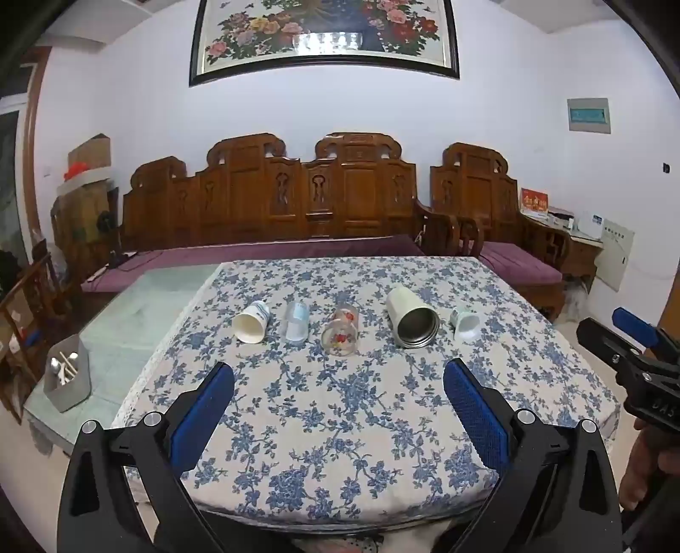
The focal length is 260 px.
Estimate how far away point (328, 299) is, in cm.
67.2
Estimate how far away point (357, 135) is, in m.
1.38
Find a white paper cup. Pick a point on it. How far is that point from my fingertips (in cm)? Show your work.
Where the fingertips would meet: pixel (339, 357), depth ≈ 13.1 cm
White paper cup: pixel (249, 325), depth ≈ 50.1 cm
Ahead = object depth - fingertip depth = 50.1 - 13.1 = 37.0 cm
Right of the fingertips ≈ -18.1 cm
Down from the fingertips ≈ 3.9 cm
Total distance = sqrt(ahead^2 + right^2 + down^2) = sqrt(37.0^2 + (-18.1)^2 + 3.9^2) = 41.4 cm
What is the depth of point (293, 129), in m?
1.37
